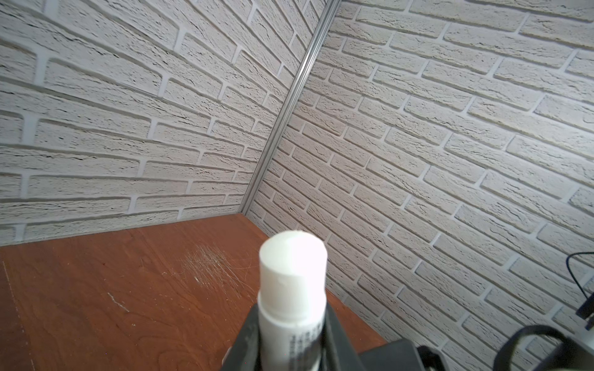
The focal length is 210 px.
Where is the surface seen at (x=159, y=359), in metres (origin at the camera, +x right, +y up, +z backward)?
(-0.202, -0.237, -0.318)

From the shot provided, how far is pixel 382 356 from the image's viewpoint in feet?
0.42

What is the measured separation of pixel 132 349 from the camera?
12.32 inches

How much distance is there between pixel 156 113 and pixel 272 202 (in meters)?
0.49

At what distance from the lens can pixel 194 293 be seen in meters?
0.44

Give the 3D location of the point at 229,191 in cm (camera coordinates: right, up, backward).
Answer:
(-23.6, 0.6, -79.1)

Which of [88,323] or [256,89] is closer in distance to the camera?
[88,323]

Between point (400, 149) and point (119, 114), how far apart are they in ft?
2.29

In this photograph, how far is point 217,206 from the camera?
0.78 metres

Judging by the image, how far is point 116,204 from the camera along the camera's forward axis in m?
0.49

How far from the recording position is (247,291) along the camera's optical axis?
518 mm

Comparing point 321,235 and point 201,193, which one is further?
point 321,235

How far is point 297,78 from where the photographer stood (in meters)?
0.76

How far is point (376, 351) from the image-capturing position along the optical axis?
130mm

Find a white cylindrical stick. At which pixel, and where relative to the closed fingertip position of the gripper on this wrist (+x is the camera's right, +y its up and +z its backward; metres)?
(292, 279), offset (0.001, 0.026, 0.029)

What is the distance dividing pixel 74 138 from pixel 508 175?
0.94m

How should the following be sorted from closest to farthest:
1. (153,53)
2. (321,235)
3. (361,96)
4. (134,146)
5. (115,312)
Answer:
(115,312) < (153,53) < (134,146) < (361,96) < (321,235)

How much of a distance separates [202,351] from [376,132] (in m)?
0.67
